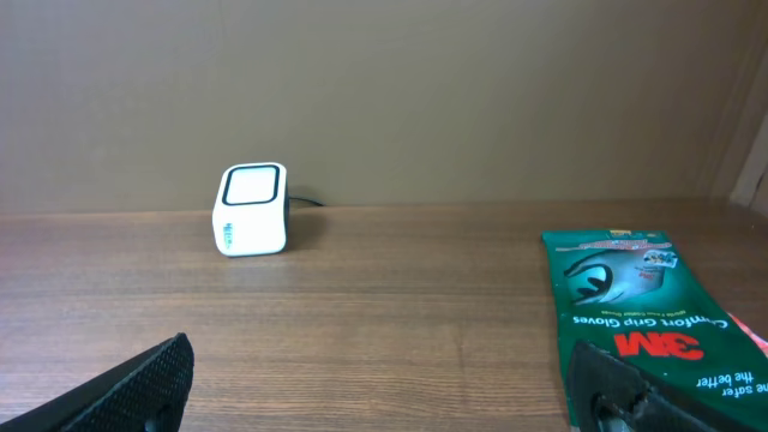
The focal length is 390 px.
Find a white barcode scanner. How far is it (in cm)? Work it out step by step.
Position in the image: (252, 199)
Edges: (214, 209), (288, 209)
Apparent size = 288 - 214 = 74 px
Real size: about 9.4 cm
Depth = focal length * real size / apparent size = 390 * 9.4 / 74 = 49.5 cm
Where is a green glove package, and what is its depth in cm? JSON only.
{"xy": [633, 301], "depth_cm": 37.3}
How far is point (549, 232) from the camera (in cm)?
52.5
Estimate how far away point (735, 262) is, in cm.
46.5
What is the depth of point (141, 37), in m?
0.537
